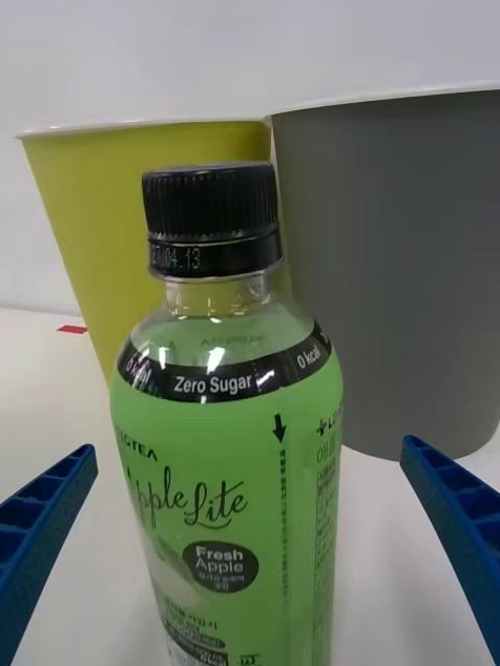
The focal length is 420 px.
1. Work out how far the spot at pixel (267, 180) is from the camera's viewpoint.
8.7 centimetres
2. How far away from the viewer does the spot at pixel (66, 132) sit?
25.7 centimetres
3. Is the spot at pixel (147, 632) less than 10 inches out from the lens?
yes
